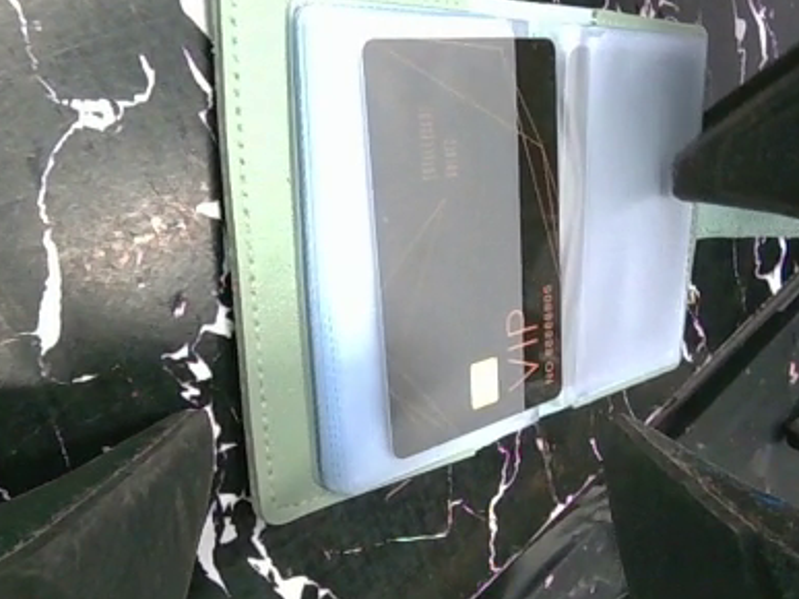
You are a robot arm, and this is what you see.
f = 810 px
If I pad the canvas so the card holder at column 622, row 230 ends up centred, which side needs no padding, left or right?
left
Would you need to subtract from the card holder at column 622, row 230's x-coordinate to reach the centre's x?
yes
